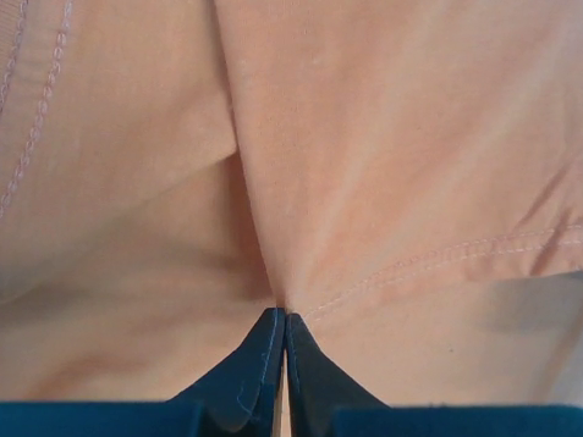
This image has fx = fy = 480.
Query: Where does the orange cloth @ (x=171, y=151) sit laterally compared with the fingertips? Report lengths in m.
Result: 0.033 left
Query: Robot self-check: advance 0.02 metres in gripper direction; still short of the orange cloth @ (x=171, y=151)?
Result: yes
